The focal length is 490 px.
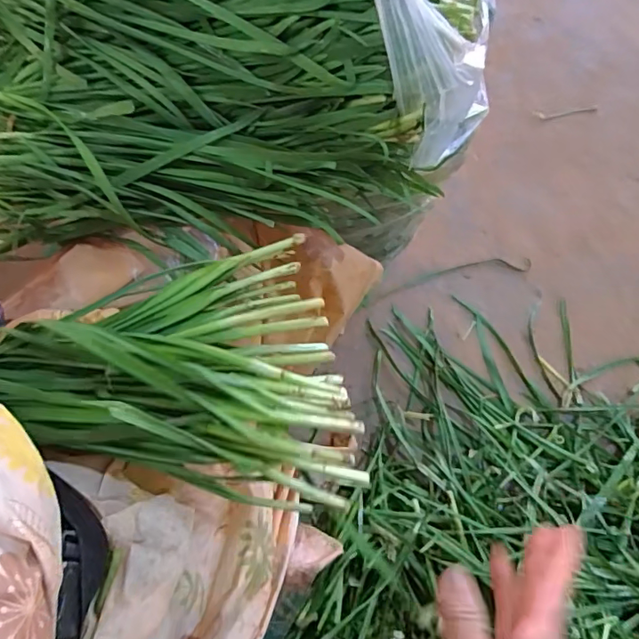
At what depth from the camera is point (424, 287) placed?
2.866 feet

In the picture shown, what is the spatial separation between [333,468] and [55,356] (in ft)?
0.656

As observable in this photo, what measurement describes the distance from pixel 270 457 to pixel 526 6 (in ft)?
4.036

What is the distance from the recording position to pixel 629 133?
1.006 metres

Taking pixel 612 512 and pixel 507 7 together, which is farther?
pixel 507 7

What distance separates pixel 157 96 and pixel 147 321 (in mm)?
227

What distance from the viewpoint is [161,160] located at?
426 mm

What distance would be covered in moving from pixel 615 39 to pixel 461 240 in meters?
0.627

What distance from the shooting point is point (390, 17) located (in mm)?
364

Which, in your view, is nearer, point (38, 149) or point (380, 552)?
point (38, 149)

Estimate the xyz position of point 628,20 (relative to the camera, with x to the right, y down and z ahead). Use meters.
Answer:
(0.680, -0.667, 1.101)

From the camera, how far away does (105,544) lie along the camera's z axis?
0.328 meters

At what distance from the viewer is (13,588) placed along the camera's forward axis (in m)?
0.226

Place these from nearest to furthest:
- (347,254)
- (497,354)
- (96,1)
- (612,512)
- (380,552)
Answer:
1. (96,1)
2. (347,254)
3. (380,552)
4. (612,512)
5. (497,354)

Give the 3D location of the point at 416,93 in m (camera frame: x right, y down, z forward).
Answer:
(0.078, -0.187, 0.400)

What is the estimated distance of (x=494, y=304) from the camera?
85.7 cm

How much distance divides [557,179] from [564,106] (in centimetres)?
18.6

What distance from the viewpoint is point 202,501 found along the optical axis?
40.6cm

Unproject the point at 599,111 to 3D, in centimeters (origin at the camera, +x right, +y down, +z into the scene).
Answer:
(55.8, -42.1, 100.9)

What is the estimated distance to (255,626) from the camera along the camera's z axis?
0.419 metres

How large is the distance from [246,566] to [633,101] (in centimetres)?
114.2

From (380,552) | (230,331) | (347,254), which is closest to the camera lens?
(230,331)

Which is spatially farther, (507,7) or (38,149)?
(507,7)
